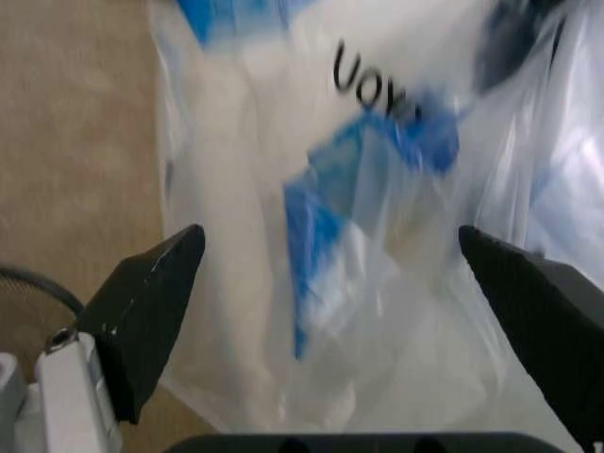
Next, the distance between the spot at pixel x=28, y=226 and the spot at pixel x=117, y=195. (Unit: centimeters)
17.1 centimeters
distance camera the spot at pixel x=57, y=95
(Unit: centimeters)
81.1 centimeters
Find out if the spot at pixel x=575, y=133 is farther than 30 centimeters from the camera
no
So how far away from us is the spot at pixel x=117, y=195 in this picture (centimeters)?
71.2 centimeters
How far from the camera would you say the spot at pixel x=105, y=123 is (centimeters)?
83.5 centimeters
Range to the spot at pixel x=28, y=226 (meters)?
0.579 meters
